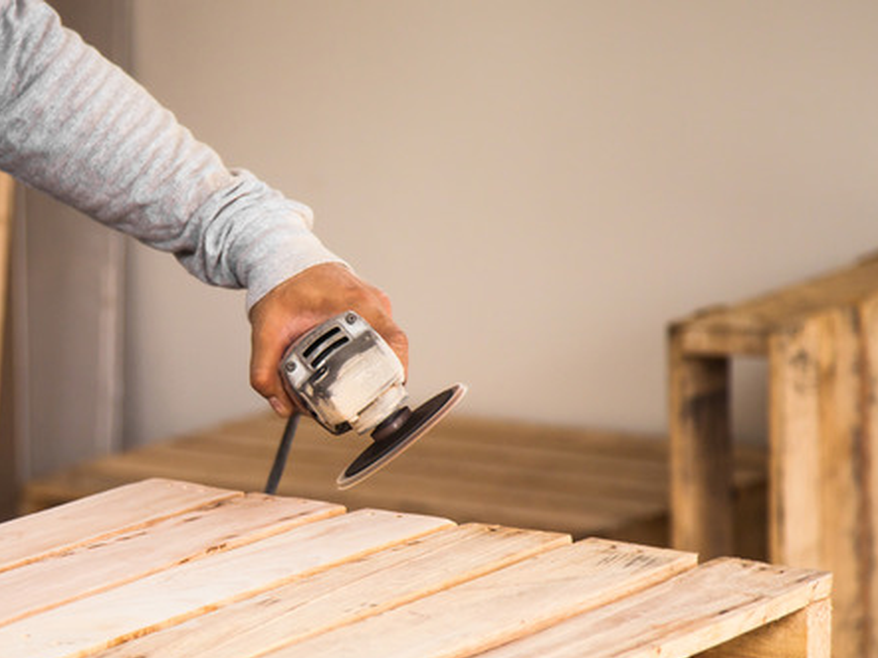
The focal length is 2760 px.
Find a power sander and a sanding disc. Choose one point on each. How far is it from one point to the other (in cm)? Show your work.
Power sander: at (355, 395), depth ≈ 220.7 cm
Sanding disc: at (401, 437), depth ≈ 224.5 cm
Offset in the image plane ≈ 5.1 cm
Depth offset = 224.5 − 220.7 = 3.8 cm
Total distance = √(offset in the image plane² + depth offset²) = √(5.1² + 3.8²) = 6.4 cm
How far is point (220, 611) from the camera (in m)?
2.02
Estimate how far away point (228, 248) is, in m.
2.39
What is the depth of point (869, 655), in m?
3.05
